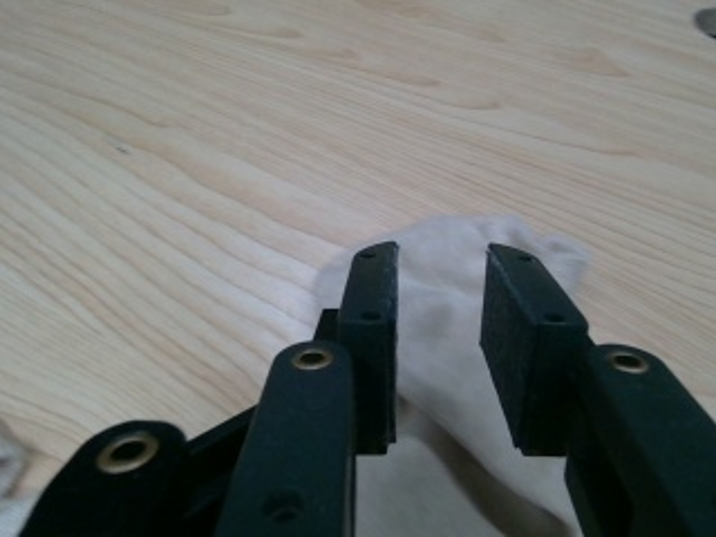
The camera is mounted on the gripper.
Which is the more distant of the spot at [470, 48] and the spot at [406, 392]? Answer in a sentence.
The spot at [470, 48] is further away.
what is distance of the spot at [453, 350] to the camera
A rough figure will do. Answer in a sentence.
Its depth is about 14 cm.
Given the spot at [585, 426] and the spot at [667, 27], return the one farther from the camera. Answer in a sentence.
The spot at [667, 27] lies farther out.
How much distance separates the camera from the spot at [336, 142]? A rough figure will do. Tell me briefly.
21 cm from the camera.
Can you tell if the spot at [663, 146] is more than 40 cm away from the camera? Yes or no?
no
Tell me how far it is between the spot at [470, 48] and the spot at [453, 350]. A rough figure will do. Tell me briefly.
About 19 cm, straight-line.
